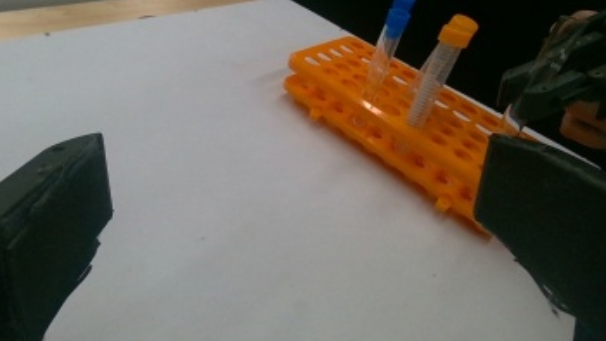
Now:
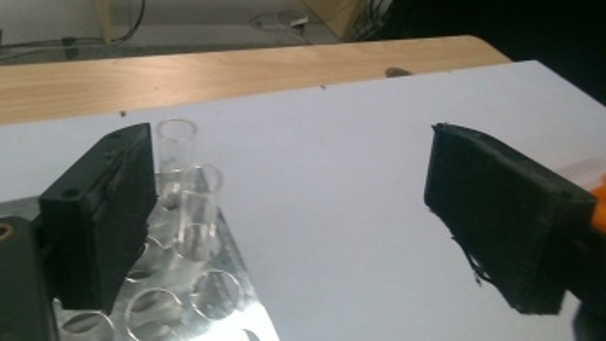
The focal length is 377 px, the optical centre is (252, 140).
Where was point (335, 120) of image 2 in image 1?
[52, 60]
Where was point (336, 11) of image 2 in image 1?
hidden
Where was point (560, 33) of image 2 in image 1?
out of view
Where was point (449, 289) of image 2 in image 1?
[140, 173]
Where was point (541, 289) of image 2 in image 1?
on the gripper
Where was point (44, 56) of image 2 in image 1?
out of view
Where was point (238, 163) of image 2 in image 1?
out of view
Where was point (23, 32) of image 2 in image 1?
out of view
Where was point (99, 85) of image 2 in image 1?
out of view
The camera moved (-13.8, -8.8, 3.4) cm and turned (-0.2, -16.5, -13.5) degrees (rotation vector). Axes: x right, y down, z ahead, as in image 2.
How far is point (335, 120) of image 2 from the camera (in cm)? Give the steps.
Match in image 1: (52, 60)
Lens distortion: small
With the camera's turn undone = (52, 60) rotated by (0.2, 16.5, 13.5) degrees = (196, 38)
Parallax in x = 196 - 335 = -139 px
Pixels from centre = 196 - 252 = -56 px
Depth = (focal length × move right - pixels from centre × move ahead) / parallax = (377 × (-13.8) - (-56) × 3.4) / (-139) = (-5202.6 - (-190.4)) / (-139) = -5012.2 / (-139) = 36.1 cm
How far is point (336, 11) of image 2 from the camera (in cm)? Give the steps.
Match in image 1: hidden, so can't triangulate
Depth ≈ 191.0 cm
